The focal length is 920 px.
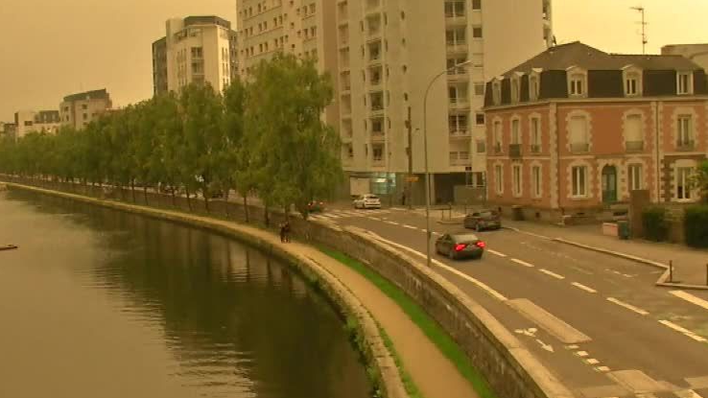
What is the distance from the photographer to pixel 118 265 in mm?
58895

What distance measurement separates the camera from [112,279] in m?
52.6

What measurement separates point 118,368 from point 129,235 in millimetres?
49116

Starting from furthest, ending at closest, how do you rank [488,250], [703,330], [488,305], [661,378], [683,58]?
[683,58] > [488,250] > [488,305] > [703,330] > [661,378]

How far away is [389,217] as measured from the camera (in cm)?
6870

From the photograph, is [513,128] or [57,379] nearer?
[57,379]

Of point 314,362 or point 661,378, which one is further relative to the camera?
point 314,362

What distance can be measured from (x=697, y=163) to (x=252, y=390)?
3732cm

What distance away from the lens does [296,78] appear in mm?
62831

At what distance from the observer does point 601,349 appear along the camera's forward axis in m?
23.8

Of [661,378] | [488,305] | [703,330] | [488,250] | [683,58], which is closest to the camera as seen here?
[661,378]

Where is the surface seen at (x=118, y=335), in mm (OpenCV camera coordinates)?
(-9581, 5542, 36996)

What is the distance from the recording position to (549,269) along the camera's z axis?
3796 cm

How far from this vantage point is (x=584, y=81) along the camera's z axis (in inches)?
2191

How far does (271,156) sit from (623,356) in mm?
42042

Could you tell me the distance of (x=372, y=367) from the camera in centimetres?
2737

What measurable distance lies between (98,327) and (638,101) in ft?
113

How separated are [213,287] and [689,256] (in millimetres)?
23424

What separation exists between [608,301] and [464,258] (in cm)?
1213

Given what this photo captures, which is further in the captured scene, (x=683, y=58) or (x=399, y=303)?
(x=683, y=58)

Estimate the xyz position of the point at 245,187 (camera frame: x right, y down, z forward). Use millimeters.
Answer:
(-7997, -845, 67096)

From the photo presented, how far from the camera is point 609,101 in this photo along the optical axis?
5551 centimetres

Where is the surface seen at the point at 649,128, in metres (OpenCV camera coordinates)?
(17.57, -4.25, 55.91)
